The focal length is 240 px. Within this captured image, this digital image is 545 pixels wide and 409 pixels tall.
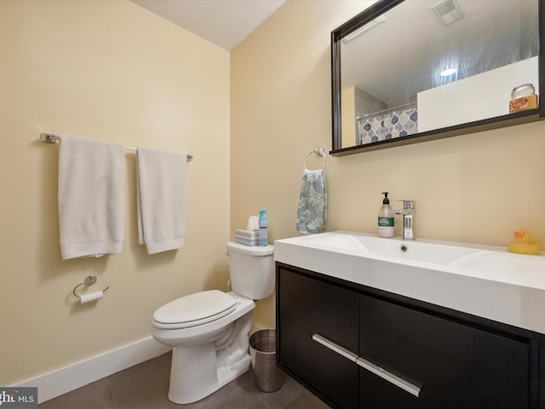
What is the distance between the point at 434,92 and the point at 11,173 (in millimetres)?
1980

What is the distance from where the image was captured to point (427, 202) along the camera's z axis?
940 mm

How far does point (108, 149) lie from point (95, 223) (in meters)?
0.43

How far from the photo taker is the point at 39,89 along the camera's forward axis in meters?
1.26

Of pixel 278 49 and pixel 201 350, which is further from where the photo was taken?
pixel 278 49

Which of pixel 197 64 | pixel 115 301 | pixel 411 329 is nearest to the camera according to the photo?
pixel 411 329

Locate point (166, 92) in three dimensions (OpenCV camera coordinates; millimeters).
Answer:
(-748, -794, 1683)

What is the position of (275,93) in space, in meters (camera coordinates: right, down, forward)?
(0.02, -0.76, 1.61)

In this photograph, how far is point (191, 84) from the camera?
1.80 meters

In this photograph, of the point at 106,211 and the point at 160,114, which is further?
the point at 160,114

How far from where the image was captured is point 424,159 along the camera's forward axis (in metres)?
0.95

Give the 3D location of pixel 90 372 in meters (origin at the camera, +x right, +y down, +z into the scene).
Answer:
(-1.03, 0.95, 1.37)

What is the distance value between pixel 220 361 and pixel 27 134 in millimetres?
1597

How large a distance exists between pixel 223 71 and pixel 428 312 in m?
2.14

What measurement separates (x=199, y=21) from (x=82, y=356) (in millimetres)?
2262

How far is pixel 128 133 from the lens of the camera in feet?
5.03

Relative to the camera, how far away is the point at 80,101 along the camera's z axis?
4.51ft

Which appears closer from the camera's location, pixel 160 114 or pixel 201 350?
pixel 201 350

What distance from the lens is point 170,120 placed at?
5.60 ft

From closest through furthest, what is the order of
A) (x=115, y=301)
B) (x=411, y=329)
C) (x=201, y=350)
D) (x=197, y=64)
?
1. (x=411, y=329)
2. (x=201, y=350)
3. (x=115, y=301)
4. (x=197, y=64)

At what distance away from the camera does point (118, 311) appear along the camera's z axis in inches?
58.6

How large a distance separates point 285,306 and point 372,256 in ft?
1.48

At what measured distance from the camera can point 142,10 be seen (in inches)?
62.2
